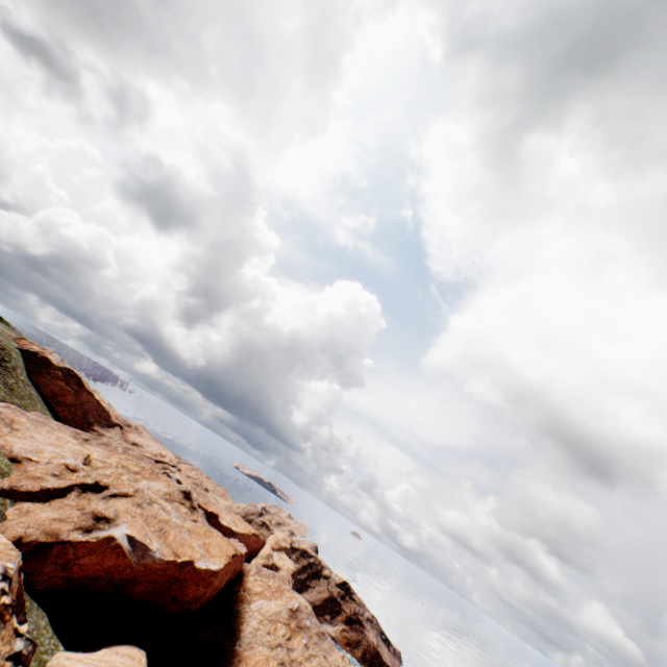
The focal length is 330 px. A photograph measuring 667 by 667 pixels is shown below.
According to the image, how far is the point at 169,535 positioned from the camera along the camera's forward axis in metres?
43.0

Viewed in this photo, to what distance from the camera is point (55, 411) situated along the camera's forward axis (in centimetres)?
6391

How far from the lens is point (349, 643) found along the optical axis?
236 ft

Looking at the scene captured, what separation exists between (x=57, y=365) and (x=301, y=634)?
6504 cm

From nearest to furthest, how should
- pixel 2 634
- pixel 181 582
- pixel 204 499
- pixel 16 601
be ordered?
pixel 2 634 → pixel 16 601 → pixel 181 582 → pixel 204 499

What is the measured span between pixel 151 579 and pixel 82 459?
21.3 meters

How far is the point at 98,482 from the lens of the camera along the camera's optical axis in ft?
137

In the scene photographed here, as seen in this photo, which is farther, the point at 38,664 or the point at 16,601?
the point at 38,664

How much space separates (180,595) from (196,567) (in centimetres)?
416

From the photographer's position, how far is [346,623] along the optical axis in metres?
74.8

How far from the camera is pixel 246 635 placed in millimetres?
45375

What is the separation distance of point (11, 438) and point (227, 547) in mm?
30447

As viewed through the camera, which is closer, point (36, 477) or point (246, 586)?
point (36, 477)

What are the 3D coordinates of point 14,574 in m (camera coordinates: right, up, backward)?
(-18.42, -13.91, -19.23)

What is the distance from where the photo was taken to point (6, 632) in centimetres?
1689

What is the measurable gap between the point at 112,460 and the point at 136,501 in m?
18.5

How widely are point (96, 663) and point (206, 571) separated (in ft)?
53.1

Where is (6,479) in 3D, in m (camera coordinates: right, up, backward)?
(-32.42, -14.53, -33.09)

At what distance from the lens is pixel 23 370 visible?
58906 mm

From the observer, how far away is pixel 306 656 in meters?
46.3

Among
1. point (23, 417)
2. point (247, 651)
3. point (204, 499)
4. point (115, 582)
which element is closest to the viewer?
point (115, 582)

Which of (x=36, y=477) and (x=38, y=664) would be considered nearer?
(x=38, y=664)

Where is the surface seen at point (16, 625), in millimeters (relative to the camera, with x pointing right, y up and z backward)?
(-16593, -15285, -17438)
